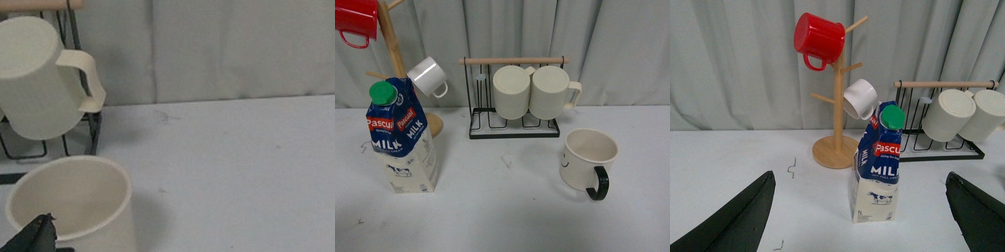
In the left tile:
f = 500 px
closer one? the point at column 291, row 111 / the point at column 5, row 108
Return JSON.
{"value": "point at column 5, row 108"}
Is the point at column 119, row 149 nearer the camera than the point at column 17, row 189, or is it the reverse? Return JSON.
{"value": "point at column 17, row 189"}
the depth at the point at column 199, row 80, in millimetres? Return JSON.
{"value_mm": 629}
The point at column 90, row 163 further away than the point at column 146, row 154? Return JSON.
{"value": false}
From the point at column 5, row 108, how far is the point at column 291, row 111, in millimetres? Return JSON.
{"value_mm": 346}
